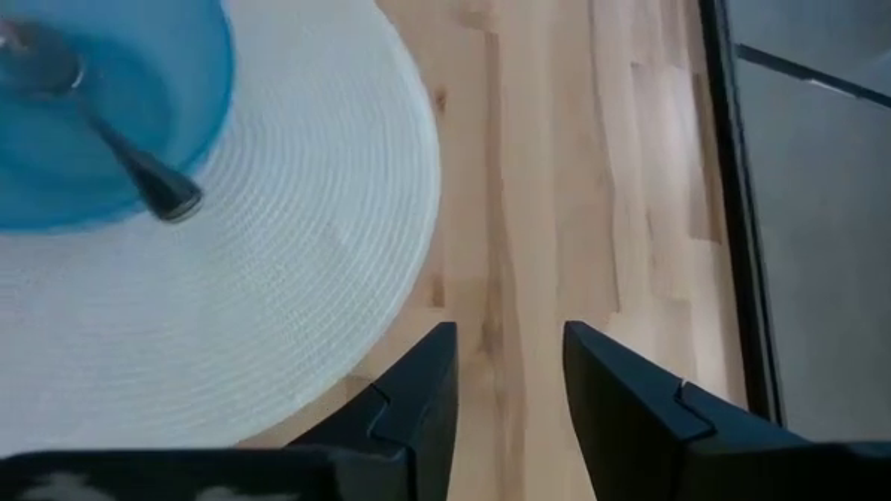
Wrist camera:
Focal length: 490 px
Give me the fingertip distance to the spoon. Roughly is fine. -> Approx. 303 mm
